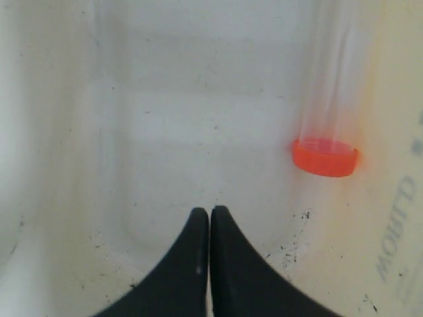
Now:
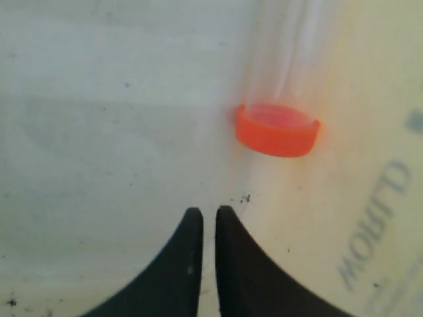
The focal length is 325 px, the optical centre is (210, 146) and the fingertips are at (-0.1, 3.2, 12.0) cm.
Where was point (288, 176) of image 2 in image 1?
[337, 195]
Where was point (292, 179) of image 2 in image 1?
[340, 197]
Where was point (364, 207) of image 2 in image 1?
[389, 214]
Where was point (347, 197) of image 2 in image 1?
[378, 207]
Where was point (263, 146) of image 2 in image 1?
[313, 168]
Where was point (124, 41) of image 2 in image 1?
[215, 100]
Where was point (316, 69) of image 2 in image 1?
[352, 111]
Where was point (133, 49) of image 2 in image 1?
[221, 104]
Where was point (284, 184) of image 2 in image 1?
[334, 202]
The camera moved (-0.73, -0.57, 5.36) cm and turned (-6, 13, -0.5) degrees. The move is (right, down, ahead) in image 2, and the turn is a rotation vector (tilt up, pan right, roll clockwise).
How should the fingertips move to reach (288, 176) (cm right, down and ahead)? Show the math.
Match in image 1: (337, 195)
Lens distortion: small
Corrected for the turn = (337, 195) rotated by (6, -13, 0.5) degrees = (257, 159)
Shift in x = 257 − 288 = -31 px
Pixels from centre = 257 − 210 = 47 px
Depth = (focal length × move right − pixels from centre × move ahead) / shift = (325 × (-0.73) − 47 × 5.36) / (-31) = (-237.25 − 251.92) / (-31) = -489.17 / (-31) = 15.8 cm
Right of the camera = (x − centre x) × depth / focal length = (288 − 210) × 15.8 / 325 = 3.8 cm
Down from the camera = (y − centre y) × depth / focal length = (176 − 146) × 15.8 / 325 = 1.5 cm
Offset = (right, down, depth) − fingertips = (3.8, 1.5, 15.8) − (-0.1, 3.2, 12.0) = (3.9, -1.7, 3.8) cm
Between the fingers? no
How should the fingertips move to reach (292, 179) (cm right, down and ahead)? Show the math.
Match in image 1: (340, 197)
Lens distortion: small
Corrected for the turn = (340, 197) rotated by (6, -13, 0.5) degrees = (259, 161)
Shift in x = 259 − 292 = -33 px
Pixels from centre = 259 − 210 = 49 px
Depth = (focal length × move right − pixels from centre × move ahead) / shift = (325 × (-0.73) − 49 × 5.36) / (-33) = (-237.25 − 262.64) / (-33) = -499.89 / (-33) = 15.1 cm
Right of the camera = (x − centre x) × depth / focal length = (292 − 210) × 15.1 / 325 = 3.8 cm
Down from the camera = (y − centre y) × depth / focal length = (179 − 146) × 15.1 / 325 = 1.5 cm
Offset = (right, down, depth) − fingertips = (3.8, 1.5, 15.1) − (-0.1, 3.2, 12.0) = (3.9, -1.7, 3.1) cm
Between the fingers? no
